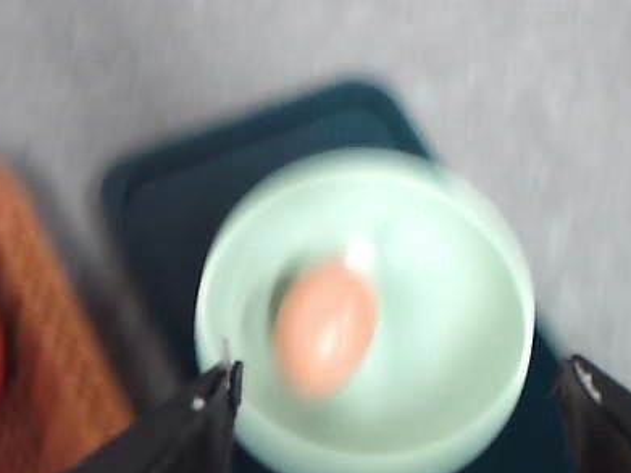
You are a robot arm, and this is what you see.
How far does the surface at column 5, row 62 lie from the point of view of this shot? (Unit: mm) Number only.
407
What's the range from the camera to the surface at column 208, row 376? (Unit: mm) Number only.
123
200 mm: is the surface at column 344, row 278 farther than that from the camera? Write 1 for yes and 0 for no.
1
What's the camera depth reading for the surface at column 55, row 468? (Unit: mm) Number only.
314
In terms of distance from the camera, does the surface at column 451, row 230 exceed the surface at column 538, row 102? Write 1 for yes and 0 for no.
0
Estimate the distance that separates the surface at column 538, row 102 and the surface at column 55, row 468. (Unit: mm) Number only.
306
